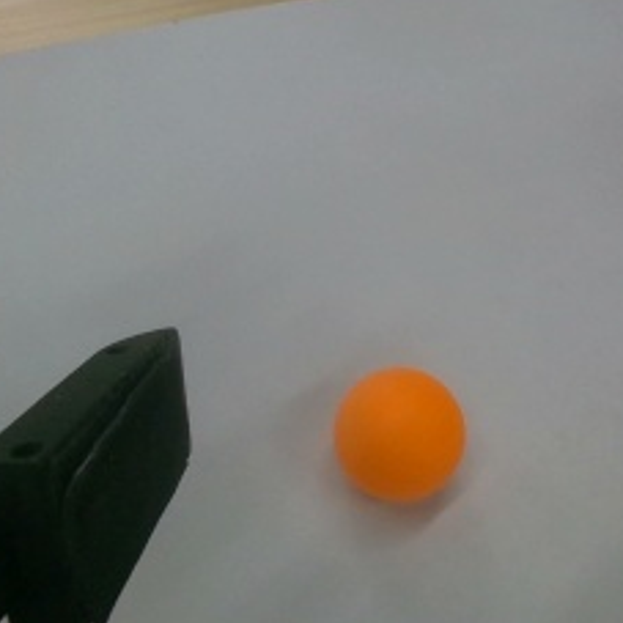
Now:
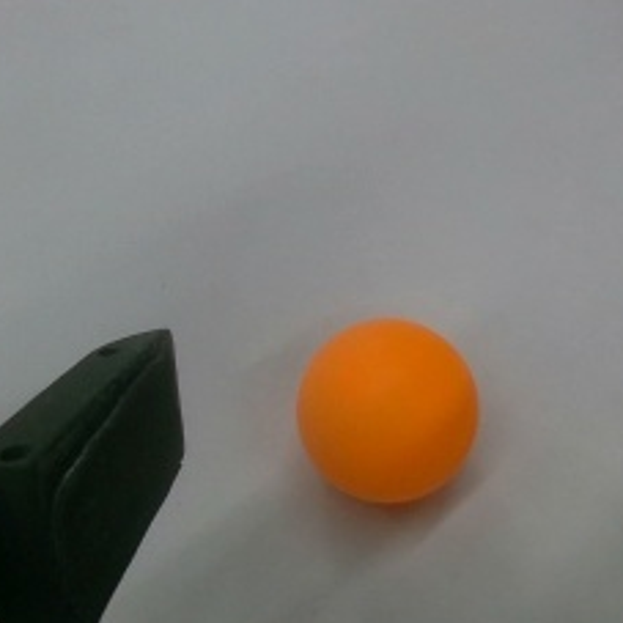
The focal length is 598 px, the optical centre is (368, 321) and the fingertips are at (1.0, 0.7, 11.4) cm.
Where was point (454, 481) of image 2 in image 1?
[445, 488]
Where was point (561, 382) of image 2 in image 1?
[527, 415]
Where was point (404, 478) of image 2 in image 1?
[413, 481]
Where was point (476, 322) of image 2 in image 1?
[463, 369]
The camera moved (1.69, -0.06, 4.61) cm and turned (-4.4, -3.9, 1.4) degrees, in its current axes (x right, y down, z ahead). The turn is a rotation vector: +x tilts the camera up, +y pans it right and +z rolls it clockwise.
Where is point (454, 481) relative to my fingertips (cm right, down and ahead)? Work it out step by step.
Match in image 1: (445, 488)
Lens distortion: small
Without the rotation = (445, 488) rotated by (4.4, 3.9, -1.4) degrees = (489, 439)
Parallax in y = 439 - 481 = -42 px
Pixels from centre = 439 - 321 = 118 px
Depth = (focal length * move down - pixels from centre * move ahead) / parallax = (598 * (-0.06) - 118 * 4.61) / (-42) = (-35.88 - 543.98) / (-42) = -579.86 / (-42) = 13.8 cm
Right of the camera = (x - centre x) * depth / focal length = (454 - 368) * 13.8 / 598 = 2.0 cm
Down from the camera = (y - centre y) * depth / focal length = (481 - 321) * 13.8 / 598 = 3.7 cm
Offset = (right, down, depth) - fingertips = (2.0, 3.7, 13.8) - (1.0, 0.7, 11.4) = (1.0, 3.0, 2.4) cm
Would the fingertips close on that exact spot? no
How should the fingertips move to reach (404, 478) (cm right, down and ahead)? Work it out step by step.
Match in image 1: (413, 481)
Lens distortion: small
Without the rotation = (413, 481) rotated by (4.4, 3.9, -1.4) degrees = (456, 432)
Parallax in x = 456 - 404 = 52 px
Pixels from centre = 456 - 368 = 88 px
Depth = (focal length * move right - pixels from centre * move ahead) / parallax = (598 * 1.69 - 88 * 4.61) / 52 = (1010.62 - 405.68) / 52 = 604.94 / 52 = 11.6 cm
Right of the camera = (x - centre x) * depth / focal length = (404 - 368) * 11.6 / 598 = 0.7 cm
Down from the camera = (y - centre y) * depth / focal length = (478 - 321) * 11.6 / 598 = 3.0 cm
Offset = (right, down, depth) - fingertips = (0.7, 3.0, 11.6) - (1.0, 0.7, 11.4) = (-0.3, 2.3, 0.2) cm
Would the fingertips close on that exact spot? no
